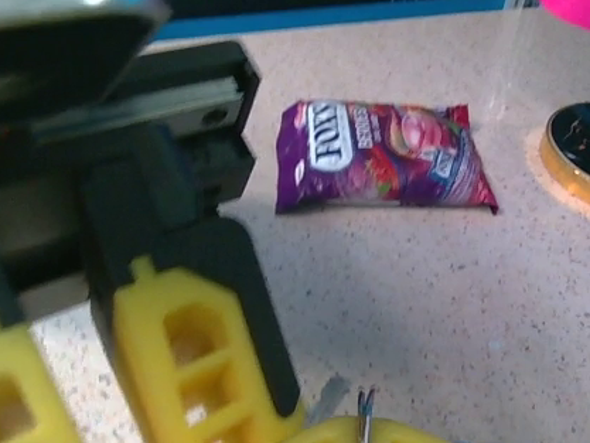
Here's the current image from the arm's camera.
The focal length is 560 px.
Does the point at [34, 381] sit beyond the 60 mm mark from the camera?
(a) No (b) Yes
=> b
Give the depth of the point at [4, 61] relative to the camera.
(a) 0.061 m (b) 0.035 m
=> a
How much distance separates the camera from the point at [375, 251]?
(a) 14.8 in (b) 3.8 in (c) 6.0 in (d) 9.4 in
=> a
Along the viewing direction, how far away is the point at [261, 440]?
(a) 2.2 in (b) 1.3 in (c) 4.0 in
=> c
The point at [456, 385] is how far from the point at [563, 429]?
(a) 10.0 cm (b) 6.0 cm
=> b
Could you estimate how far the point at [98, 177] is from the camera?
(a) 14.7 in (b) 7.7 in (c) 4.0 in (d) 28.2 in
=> c
